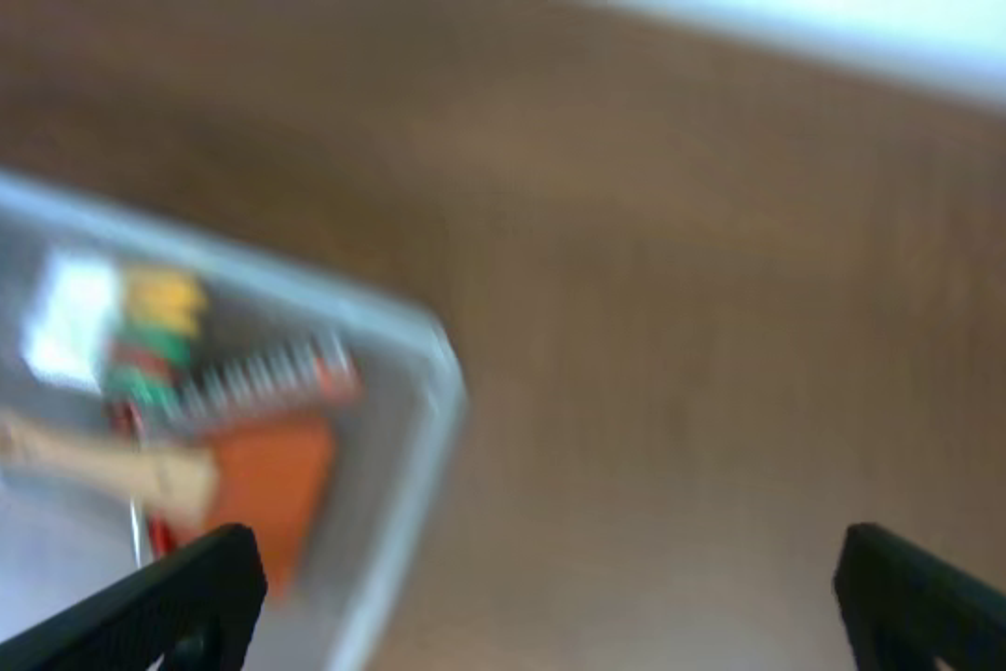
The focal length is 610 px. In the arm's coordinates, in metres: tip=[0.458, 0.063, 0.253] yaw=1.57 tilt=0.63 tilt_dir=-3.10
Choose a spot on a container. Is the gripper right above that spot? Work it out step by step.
Container: at (40, 532)
Going straight down, the gripper lands at: (557, 484)
Gap right in the picture: about -0.312 m
Gap up in the picture: about -0.032 m
Picture right, in the arm's axes = (cos(yaw), sin(yaw)) = (cos(1.57), sin(1.57)) = (0.001, 1.000)
Picture up, in the arm's axes = (-sin(yaw), cos(yaw)) = (-1.000, 0.001)
Move = gap right * picture right + gap up * picture up = -0.312 * (0.001, 1.000) + (-0.032) * (-1.000, 0.001) = (0.032, -0.312) m
Target = tip + move = (0.458, 0.063) + (0.032, -0.312) = (0.490, -0.249) m
Length of the move = sqrt(0.032^2 + (-0.312)^2) = 0.314 m
Lined up (within 0.02 m)? 0.314 >= 0.02, so no
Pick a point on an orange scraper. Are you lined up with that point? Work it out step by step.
Orange scraper: at (246, 481)
Going straight down, the gripper lands at: (557, 484)
Gap right in the picture: about -0.169 m
Gap up in the picture: about 0.001 m
Picture right, in the arm's axes = (cos(yaw), sin(yaw)) = (cos(1.57), sin(1.57)) = (0.001, 1.000)
Picture up, in the arm's axes = (-sin(yaw), cos(yaw)) = (-1.000, 0.001)
Move = gap right * picture right + gap up * picture up = -0.169 * (0.001, 1.000) + 0.001 * (-1.000, 0.001) = (-0.001, -0.169) m
Target = tip + move = (0.458, 0.063) + (-0.001, -0.169) = (0.457, -0.106) m
Length of the move = sqrt((-0.001)^2 + (-0.169)^2) = 0.169 m
Lined up (within 0.02 m)? 0.169 >= 0.02, so no
